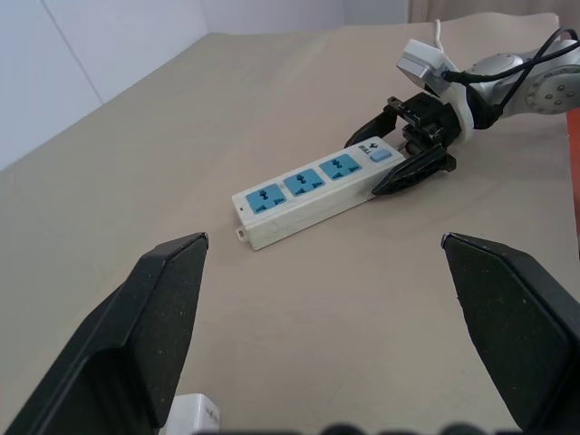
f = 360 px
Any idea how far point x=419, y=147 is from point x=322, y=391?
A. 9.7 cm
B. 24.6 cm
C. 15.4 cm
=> B
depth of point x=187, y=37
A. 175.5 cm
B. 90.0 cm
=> B
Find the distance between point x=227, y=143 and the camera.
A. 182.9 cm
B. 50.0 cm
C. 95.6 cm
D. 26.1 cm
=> B
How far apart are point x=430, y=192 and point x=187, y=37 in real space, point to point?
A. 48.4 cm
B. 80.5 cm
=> B
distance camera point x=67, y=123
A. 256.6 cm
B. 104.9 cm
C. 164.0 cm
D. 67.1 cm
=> D
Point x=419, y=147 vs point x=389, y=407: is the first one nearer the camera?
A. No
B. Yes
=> A
